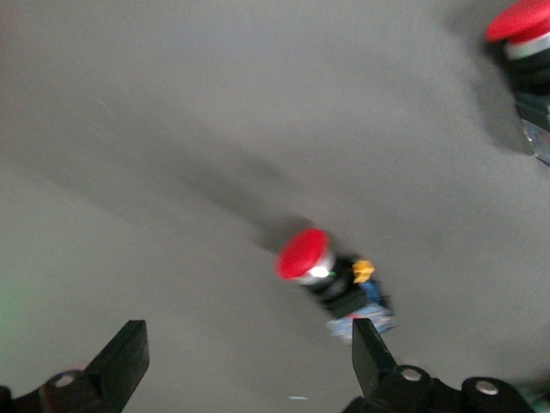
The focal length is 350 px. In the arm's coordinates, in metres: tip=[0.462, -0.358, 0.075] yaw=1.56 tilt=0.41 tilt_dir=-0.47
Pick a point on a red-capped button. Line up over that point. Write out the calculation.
Red-capped button: at (301, 253)
Where the gripper would land: (276, 262)
Offset right in the picture ≈ 0.016 m
Offset up in the picture ≈ 0.010 m
Picture right, in the arm's axes = (cos(yaw), sin(yaw)) = (cos(1.56), sin(1.56)) = (0.011, 1.000)
Picture up, in the arm's axes = (-sin(yaw), cos(yaw)) = (-1.000, 0.011)
Move = offset right × picture right + offset up × picture up = 0.016 × (0.011, 1.000) + 0.010 × (-1.000, 0.011) = (-0.010, 0.016) m
Target = tip + move = (0.462, -0.358) + (-0.010, 0.016) = (0.452, -0.342) m
Distance to move = √((-0.010)² + 0.016²) = 0.019 m
Lined up before the move (within 0.02 m)? 0.019 < 0.02, so yes
